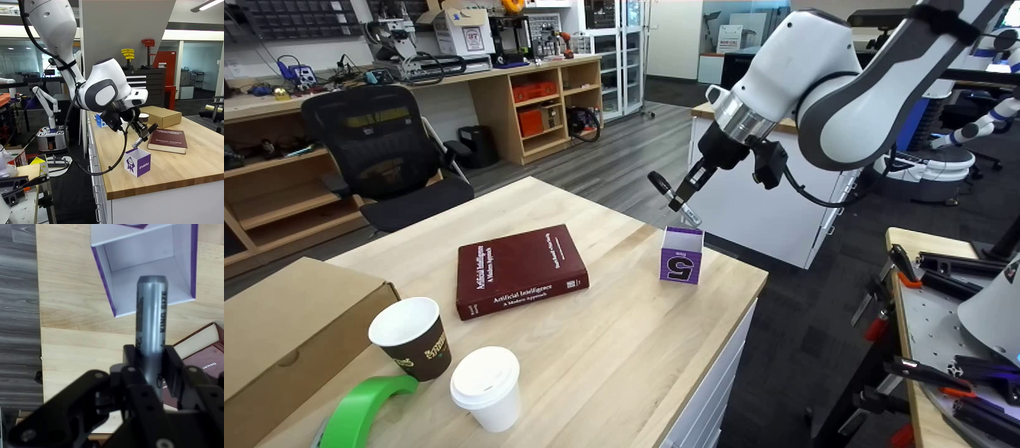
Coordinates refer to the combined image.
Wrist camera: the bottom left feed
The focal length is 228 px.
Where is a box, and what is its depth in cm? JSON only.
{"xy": [141, 248], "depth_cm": 26.2}
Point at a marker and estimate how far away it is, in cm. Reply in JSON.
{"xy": [152, 321], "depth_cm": 14.8}
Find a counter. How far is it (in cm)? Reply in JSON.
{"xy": [75, 307], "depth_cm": 32.8}
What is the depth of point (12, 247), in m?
1.19
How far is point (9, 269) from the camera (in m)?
1.28
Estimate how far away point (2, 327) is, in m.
1.63
